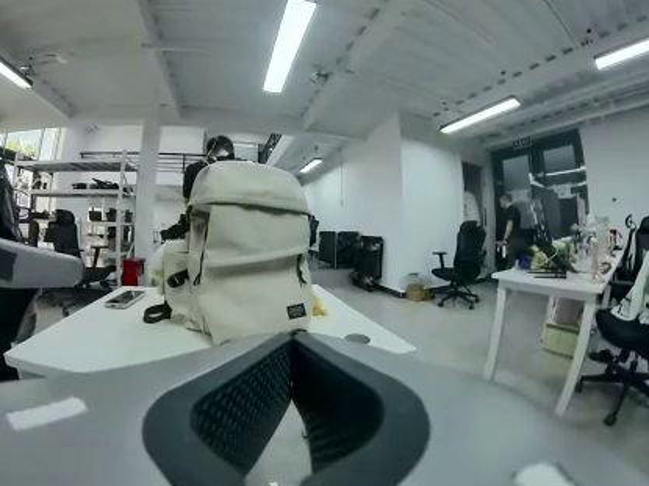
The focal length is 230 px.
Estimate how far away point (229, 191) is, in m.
0.476
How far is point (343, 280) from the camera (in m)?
3.964
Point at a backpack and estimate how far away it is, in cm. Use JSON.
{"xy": [246, 252], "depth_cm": 47.6}
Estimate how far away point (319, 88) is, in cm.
285.2
